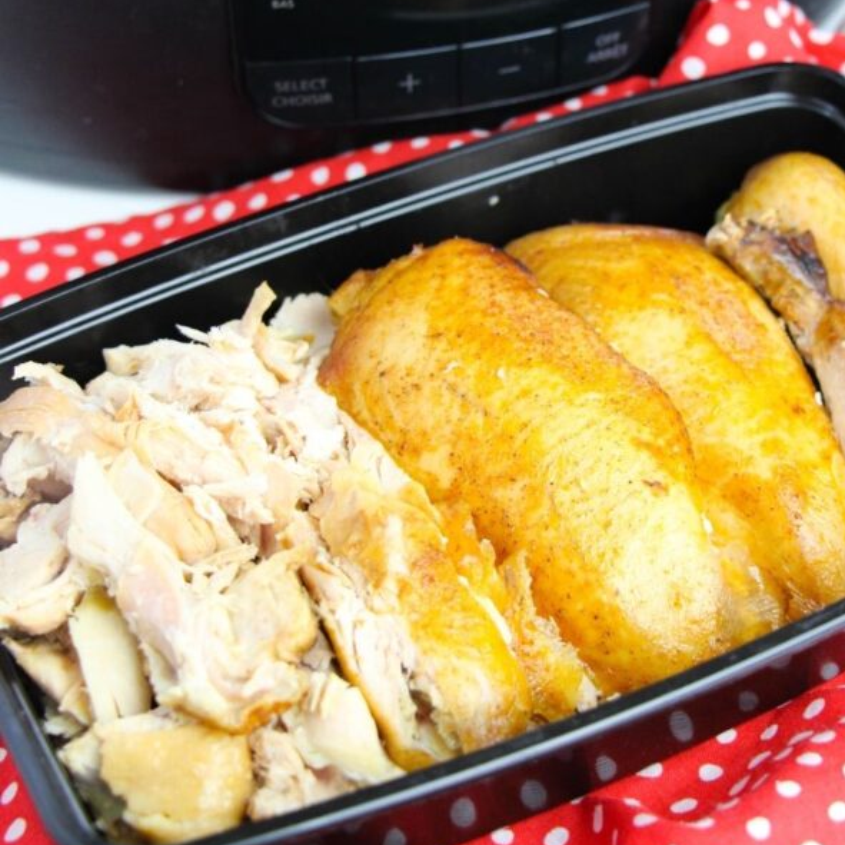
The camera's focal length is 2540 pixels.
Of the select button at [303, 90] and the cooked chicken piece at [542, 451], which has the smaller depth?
The cooked chicken piece
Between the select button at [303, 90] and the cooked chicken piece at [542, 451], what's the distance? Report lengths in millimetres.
170 mm
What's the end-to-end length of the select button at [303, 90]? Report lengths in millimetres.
33 mm
